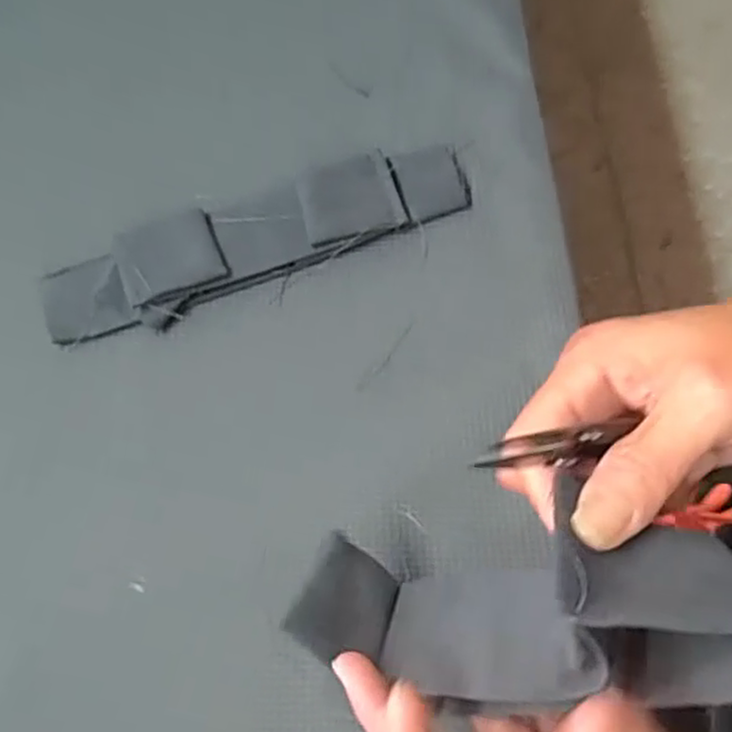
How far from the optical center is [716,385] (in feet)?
0.630

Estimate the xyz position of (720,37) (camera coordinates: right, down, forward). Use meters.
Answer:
(0.700, -0.650, 1.413)

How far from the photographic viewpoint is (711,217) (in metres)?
1.298

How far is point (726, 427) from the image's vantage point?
19.1 centimetres

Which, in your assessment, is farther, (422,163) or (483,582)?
(422,163)

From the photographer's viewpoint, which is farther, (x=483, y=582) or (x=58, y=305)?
(x=58, y=305)

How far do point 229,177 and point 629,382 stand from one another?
0.537 m

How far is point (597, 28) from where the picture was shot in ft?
4.772

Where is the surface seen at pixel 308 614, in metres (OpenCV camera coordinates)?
(-0.021, 0.090, 0.258)

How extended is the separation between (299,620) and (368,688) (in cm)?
3.3

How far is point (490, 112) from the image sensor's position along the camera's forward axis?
40.6cm

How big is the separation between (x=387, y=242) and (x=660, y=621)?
0.247 metres

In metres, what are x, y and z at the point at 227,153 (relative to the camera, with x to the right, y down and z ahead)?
(-0.128, -0.197, 0.662)

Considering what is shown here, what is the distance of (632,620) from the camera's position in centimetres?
18.0

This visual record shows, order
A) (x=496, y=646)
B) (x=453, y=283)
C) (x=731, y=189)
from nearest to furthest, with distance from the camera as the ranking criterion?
(x=496, y=646), (x=453, y=283), (x=731, y=189)

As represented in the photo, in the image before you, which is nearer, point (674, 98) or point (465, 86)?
point (465, 86)

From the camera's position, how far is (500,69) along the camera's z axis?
41.5cm

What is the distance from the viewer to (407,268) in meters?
0.376

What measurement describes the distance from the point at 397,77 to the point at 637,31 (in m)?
1.249

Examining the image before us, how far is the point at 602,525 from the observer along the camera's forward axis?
195 millimetres

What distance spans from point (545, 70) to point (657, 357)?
142.1cm

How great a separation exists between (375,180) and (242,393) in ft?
0.441

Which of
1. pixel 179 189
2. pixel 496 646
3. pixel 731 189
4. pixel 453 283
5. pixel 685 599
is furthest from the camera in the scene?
pixel 731 189
